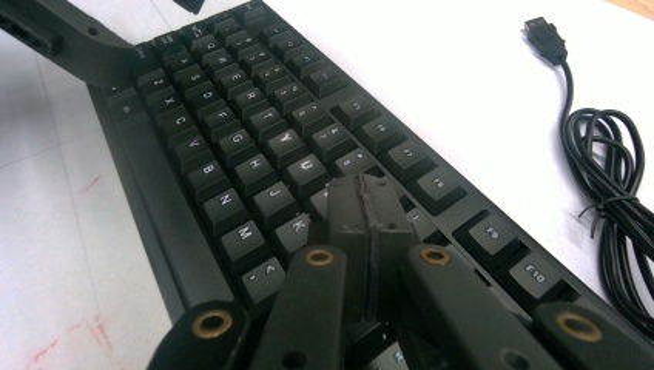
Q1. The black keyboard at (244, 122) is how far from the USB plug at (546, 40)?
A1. 203mm.

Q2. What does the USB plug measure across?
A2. 16mm.

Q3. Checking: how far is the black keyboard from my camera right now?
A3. 170mm.

